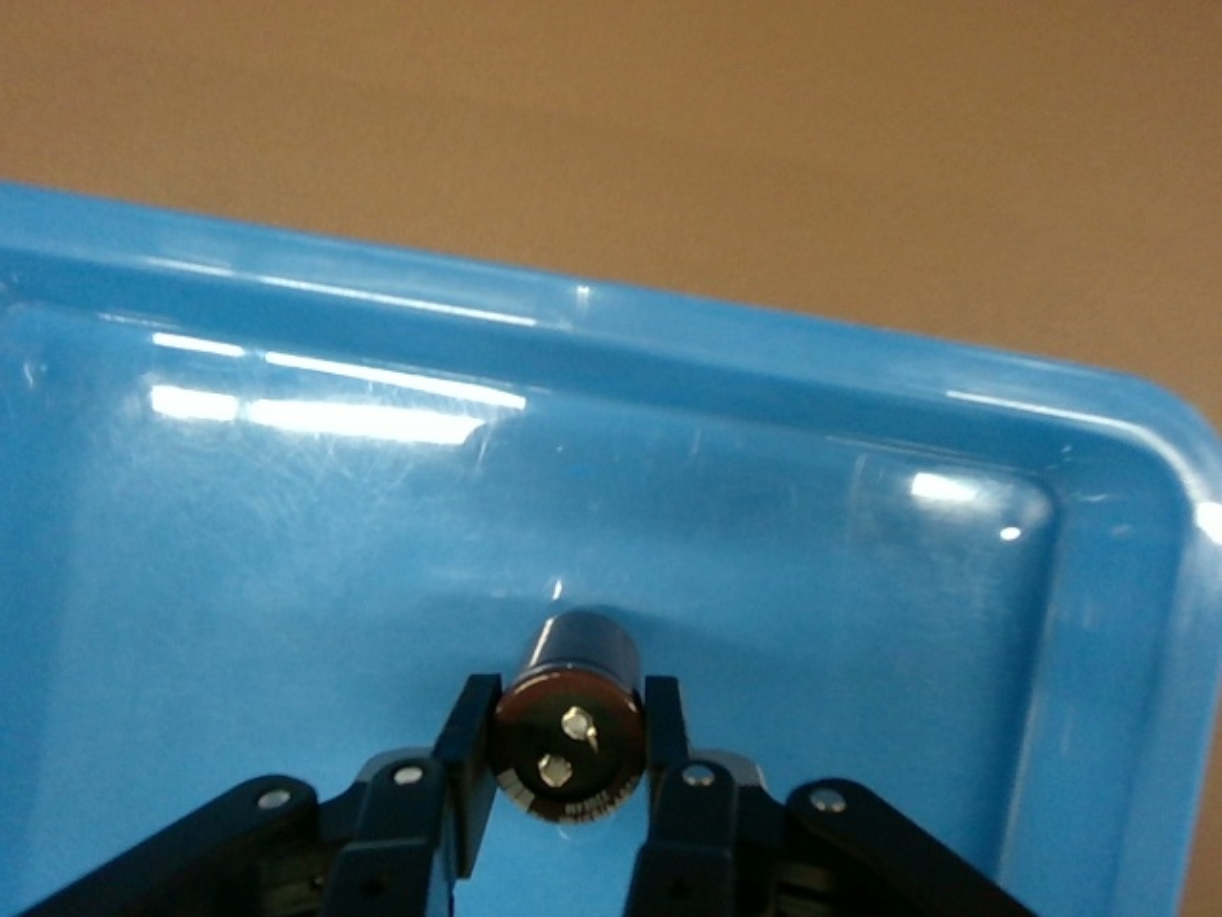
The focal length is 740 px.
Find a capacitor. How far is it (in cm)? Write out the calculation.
Pixel: (566, 749)
Endpoints: (495, 716), (642, 716)
Span in the image = 642 - 495 = 147 px
Physical span ≈ 2.9 cm
Distance = focal length · physical span / span in the image = 740 · 2.9 / 147 = 14.6 cm
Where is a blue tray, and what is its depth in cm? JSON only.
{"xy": [312, 472], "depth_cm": 19.2}
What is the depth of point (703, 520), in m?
0.194
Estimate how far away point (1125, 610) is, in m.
0.178
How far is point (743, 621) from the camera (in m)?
0.196
